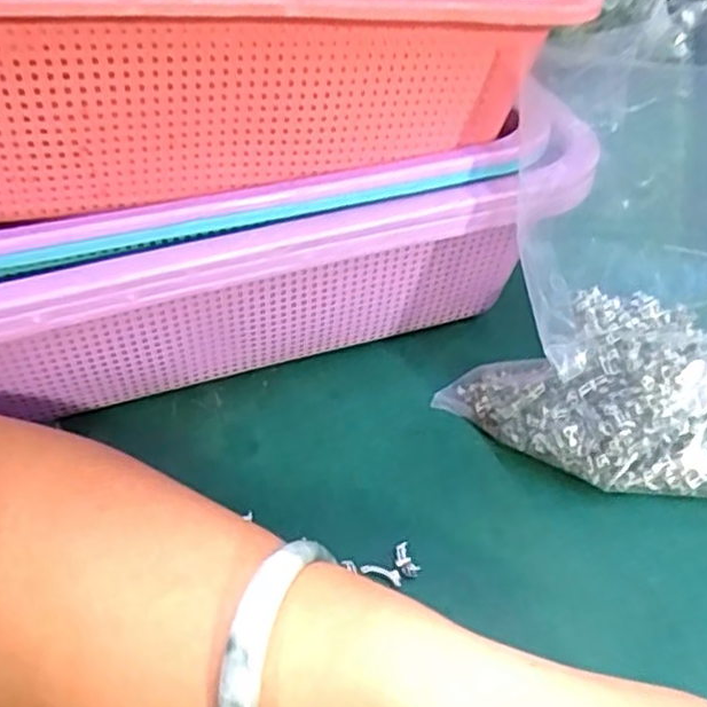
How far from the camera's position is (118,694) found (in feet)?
0.659

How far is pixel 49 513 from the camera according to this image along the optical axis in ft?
0.735

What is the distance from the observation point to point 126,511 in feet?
0.747

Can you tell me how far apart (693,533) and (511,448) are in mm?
75

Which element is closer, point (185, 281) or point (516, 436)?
point (185, 281)

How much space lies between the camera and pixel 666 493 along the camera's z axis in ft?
1.015

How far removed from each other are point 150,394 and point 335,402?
8.0 cm

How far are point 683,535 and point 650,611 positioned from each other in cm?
3.9

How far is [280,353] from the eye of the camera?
356 mm

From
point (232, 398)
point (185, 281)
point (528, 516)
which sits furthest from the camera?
point (232, 398)

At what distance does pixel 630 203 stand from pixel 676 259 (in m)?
0.031

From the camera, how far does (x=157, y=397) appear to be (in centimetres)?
34.4

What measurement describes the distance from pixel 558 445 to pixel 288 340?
0.405 feet

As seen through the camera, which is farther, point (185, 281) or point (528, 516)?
point (528, 516)

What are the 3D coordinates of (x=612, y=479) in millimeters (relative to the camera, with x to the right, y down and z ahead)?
(100, 50, 305)

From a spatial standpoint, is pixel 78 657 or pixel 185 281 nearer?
pixel 78 657

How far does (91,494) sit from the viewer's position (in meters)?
0.232

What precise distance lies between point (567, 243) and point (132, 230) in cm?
17.0

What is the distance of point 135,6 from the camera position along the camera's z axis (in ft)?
0.708

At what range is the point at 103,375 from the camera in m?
0.310

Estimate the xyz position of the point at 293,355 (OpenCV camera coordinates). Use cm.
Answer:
(-2.8, 0.2, 36.1)

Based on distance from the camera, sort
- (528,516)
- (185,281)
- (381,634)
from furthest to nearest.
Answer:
(528,516), (185,281), (381,634)

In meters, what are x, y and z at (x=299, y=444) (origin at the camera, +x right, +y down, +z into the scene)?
(-0.023, 0.039, 0.331)
